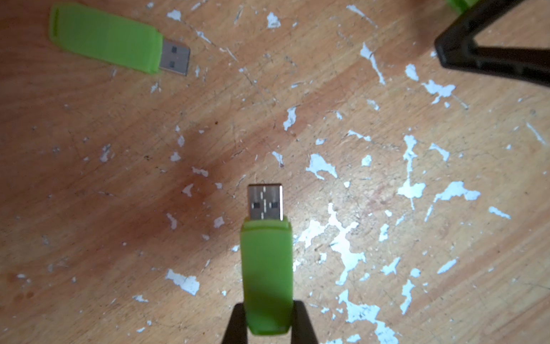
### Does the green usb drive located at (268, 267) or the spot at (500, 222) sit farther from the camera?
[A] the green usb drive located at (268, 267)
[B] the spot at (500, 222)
B

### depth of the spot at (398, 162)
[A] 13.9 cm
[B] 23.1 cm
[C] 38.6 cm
A

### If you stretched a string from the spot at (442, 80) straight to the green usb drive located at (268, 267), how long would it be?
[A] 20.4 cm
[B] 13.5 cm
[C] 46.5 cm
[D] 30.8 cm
B

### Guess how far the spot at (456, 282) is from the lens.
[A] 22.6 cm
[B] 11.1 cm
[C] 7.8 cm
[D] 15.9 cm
D

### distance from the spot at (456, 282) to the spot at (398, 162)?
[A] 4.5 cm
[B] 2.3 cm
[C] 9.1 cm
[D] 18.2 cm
C

